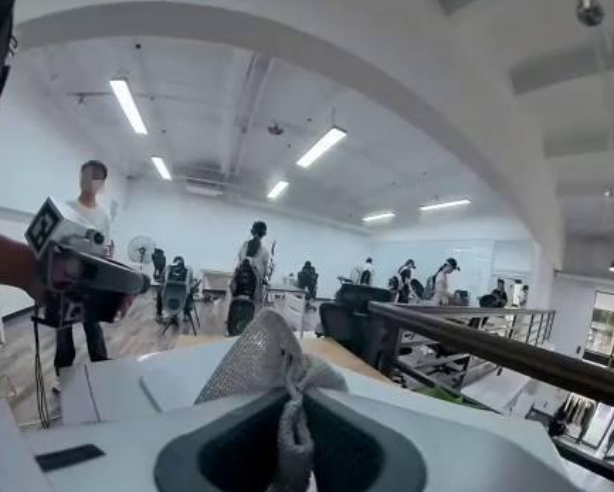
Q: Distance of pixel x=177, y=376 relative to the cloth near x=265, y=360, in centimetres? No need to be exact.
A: Approximately 17 centimetres.
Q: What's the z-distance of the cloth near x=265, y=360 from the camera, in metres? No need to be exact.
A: Approximately 0.11 metres.
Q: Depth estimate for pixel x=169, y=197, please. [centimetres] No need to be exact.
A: Approximately 521 centimetres.
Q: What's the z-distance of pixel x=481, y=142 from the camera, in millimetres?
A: Approximately 1327 millimetres.
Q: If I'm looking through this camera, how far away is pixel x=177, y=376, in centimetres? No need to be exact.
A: Approximately 19 centimetres.
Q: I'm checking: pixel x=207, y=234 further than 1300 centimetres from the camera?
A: No.
